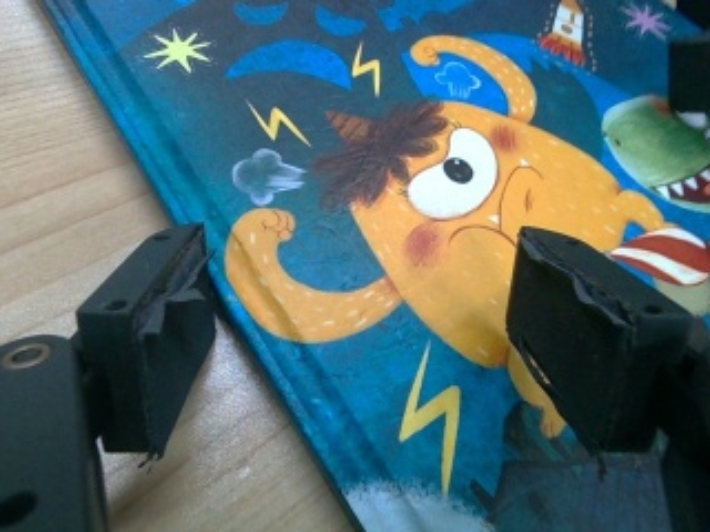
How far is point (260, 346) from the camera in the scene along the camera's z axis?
99mm

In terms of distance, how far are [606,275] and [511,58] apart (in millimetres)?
106

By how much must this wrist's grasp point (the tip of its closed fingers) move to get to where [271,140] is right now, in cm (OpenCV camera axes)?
(-2.5, -4.0, 0.9)

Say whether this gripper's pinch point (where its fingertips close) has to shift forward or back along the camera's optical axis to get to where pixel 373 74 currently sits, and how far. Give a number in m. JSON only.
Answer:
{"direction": "forward", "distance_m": 0.028}

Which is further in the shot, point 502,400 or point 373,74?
point 373,74

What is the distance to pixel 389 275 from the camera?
0.366 feet

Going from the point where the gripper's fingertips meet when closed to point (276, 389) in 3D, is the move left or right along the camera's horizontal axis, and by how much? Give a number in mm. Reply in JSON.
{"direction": "left", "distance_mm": 20}

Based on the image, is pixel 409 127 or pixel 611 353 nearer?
pixel 611 353

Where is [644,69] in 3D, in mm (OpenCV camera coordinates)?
(102, -69, 174)

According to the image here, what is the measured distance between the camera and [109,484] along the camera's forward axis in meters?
0.09

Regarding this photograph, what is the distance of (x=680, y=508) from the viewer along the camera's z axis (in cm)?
6.8

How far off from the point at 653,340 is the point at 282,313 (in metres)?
0.07

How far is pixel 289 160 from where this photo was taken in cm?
12.1

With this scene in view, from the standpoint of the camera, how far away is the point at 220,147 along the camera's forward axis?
0.388ft

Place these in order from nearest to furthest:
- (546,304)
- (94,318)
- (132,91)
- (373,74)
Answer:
1. (94,318)
2. (546,304)
3. (132,91)
4. (373,74)

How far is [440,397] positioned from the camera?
0.10 meters

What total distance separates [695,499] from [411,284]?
2.45 inches

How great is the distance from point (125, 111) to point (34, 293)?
50 mm

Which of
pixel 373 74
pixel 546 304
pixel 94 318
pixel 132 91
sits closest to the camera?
pixel 94 318

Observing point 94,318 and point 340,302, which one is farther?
point 340,302

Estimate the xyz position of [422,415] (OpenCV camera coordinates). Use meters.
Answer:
(0.014, 0.031, 0.100)

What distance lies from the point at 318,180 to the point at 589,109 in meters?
0.10

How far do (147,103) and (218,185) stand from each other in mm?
31

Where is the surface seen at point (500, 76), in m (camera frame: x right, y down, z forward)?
(0.046, -0.060, 0.154)

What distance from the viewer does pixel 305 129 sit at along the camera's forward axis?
4.98 inches

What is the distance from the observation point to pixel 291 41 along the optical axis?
0.14 m

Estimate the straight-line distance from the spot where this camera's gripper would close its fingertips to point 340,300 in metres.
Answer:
0.01
